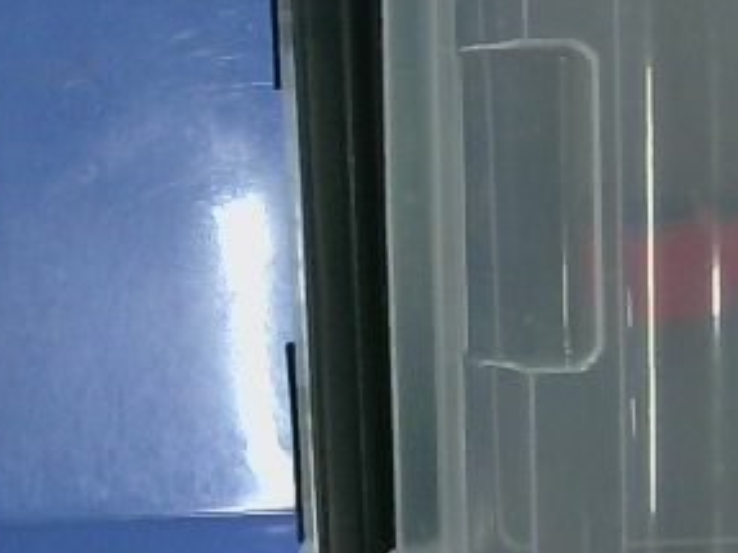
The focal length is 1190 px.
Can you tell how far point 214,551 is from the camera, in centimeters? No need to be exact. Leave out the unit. 49
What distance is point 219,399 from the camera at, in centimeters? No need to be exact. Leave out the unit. 50
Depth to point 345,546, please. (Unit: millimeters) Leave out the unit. 314
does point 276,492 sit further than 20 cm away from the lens Yep.
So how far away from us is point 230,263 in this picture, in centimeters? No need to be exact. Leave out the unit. 49
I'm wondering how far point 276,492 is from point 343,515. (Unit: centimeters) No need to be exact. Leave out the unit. 19
